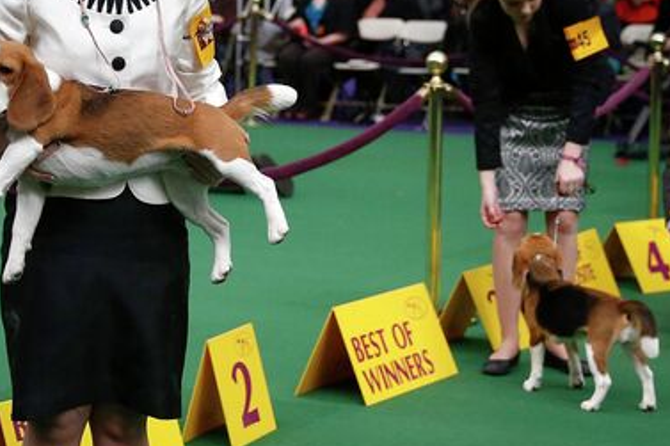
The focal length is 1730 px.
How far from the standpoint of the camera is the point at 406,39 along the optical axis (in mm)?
15000

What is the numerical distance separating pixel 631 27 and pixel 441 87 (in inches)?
282

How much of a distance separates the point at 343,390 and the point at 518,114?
3.83 feet

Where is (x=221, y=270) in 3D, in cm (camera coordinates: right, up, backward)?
(-23, -10, -350)

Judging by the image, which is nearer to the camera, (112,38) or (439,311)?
(112,38)

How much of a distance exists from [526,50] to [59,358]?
310cm

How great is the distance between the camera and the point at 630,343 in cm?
576

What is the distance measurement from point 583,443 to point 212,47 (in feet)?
7.77

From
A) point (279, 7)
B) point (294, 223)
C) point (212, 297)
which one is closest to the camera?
point (212, 297)

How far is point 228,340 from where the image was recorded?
5.30m

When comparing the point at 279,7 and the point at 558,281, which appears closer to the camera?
the point at 558,281

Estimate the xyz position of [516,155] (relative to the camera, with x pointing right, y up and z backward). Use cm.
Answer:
(65, 24, -620)

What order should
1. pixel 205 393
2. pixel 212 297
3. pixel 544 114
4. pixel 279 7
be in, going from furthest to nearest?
pixel 279 7 → pixel 212 297 → pixel 544 114 → pixel 205 393

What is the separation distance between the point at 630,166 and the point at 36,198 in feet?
31.2

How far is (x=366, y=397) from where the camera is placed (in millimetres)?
5766

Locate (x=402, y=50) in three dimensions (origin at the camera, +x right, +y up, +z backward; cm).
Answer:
(58, 149, -1499)

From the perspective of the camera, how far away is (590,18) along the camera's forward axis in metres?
5.99

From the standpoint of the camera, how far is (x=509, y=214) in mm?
6231

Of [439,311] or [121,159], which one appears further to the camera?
[439,311]

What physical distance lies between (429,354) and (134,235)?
294cm

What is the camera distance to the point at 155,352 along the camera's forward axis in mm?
3392

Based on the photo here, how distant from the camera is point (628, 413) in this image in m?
5.76

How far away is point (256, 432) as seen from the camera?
5.28m
